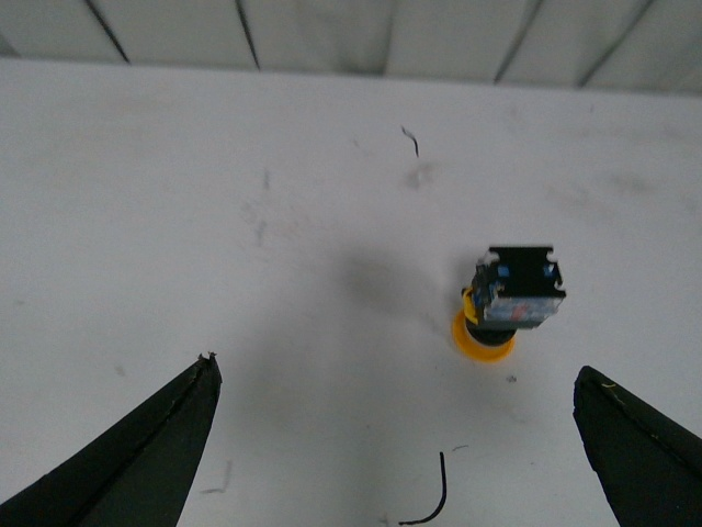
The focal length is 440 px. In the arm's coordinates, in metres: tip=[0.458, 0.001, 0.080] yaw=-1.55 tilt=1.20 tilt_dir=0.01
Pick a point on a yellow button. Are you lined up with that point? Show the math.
Yellow button: pixel (507, 302)
Where the gripper would land if lowered straight down: (346, 510)
Gap right in the image ≈ 0.077 m
Gap up in the image ≈ 0.082 m
Image right, in the arm's axes = (cos(yaw), sin(yaw)) = (cos(-1.55), sin(-1.55)) = (0.021, -1.000)
Image up, in the arm's axes = (-sin(yaw), cos(yaw)) = (1.000, 0.021)
Move = gap right × image right + gap up × image up = 0.077 × (0.021, -1.000) + 0.082 × (1.000, 0.021) = (0.084, -0.075) m
Target = tip + move = (0.458, 0.001) + (0.084, -0.075) = (0.542, -0.074) m
Distance to move = √(0.084² + (-0.075)²) = 0.113 m
Lined up (within 0.02 m)? 0.113 ≥ 0.02, so no
